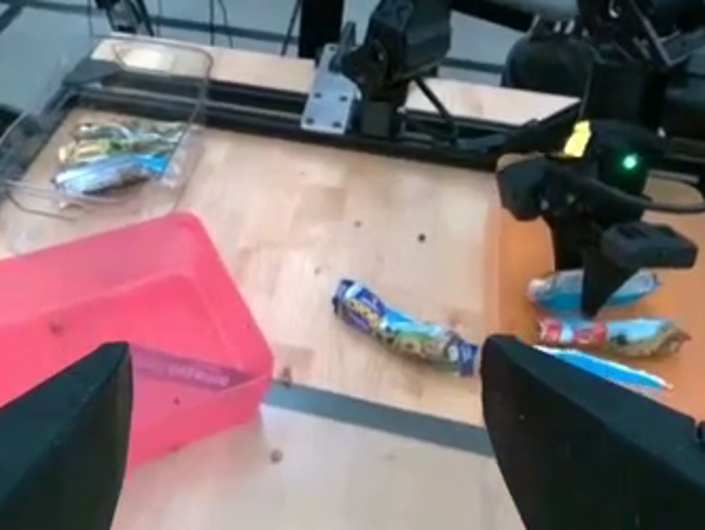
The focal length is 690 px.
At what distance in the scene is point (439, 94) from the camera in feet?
2.909

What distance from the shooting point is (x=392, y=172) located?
0.768 metres

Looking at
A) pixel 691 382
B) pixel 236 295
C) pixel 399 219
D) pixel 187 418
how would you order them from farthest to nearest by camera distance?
pixel 399 219 → pixel 691 382 → pixel 236 295 → pixel 187 418

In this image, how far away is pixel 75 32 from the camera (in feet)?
8.083

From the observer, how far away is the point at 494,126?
0.805 metres

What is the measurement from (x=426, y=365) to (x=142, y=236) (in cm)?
26.6

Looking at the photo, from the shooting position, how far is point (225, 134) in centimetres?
77.9

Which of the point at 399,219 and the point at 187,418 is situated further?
the point at 399,219

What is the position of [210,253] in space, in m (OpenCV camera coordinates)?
(-0.122, -0.010, 0.574)

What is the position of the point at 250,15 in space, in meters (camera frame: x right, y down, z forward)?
(-0.401, -0.978, 2.630)

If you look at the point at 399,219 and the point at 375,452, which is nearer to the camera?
the point at 375,452

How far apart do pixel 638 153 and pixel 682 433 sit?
0.510 meters

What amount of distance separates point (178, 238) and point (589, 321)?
35.8 cm

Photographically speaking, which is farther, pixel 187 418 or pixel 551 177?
pixel 551 177

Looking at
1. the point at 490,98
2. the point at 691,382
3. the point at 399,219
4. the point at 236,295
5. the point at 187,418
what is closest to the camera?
the point at 187,418

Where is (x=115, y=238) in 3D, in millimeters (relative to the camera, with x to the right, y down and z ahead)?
(-204, -23, 567)

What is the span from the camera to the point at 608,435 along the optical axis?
8.0cm

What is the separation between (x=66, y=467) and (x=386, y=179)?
697mm

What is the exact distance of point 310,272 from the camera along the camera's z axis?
65.1cm

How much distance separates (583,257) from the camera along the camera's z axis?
0.609 m

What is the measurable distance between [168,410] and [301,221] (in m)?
0.250

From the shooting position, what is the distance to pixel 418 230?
71.1cm

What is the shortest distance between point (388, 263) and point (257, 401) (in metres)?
0.214
